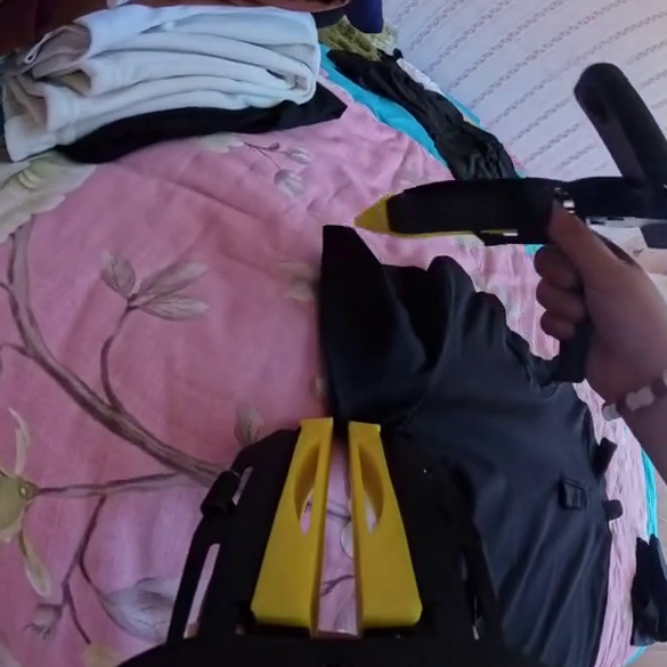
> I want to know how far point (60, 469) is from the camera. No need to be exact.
10 cm
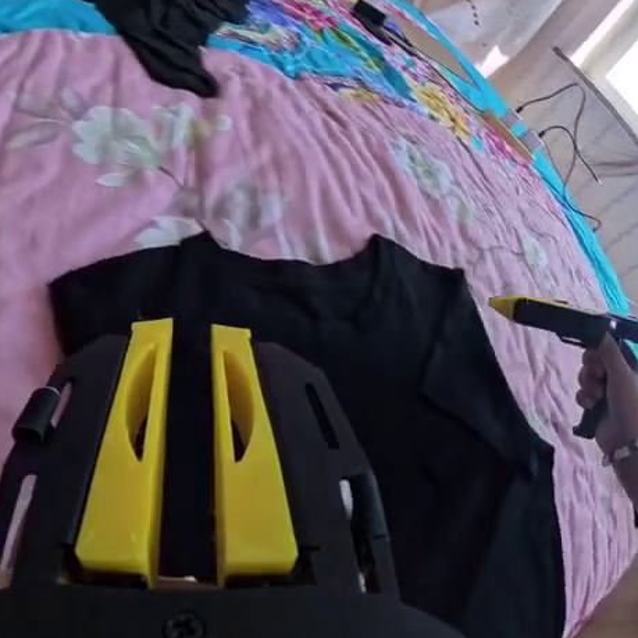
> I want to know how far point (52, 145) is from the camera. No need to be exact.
26 cm
